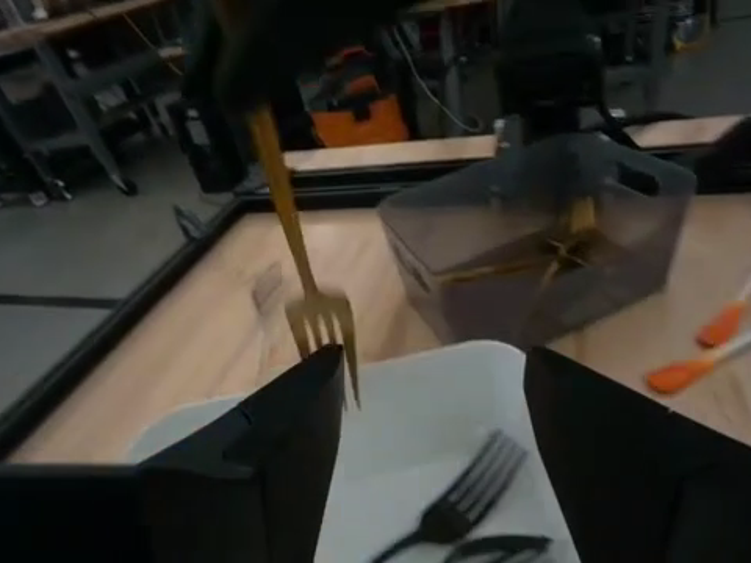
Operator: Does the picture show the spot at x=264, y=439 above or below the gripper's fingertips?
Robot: below
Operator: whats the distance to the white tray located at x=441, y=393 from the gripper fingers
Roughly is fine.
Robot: 6 in
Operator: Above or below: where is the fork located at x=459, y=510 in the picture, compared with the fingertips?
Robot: below
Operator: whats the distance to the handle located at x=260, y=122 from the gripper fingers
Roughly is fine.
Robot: 3 in
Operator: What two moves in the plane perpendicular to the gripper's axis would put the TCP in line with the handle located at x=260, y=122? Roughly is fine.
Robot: 2 in left, 2 in up
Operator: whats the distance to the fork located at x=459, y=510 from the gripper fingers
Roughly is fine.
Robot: 7 in
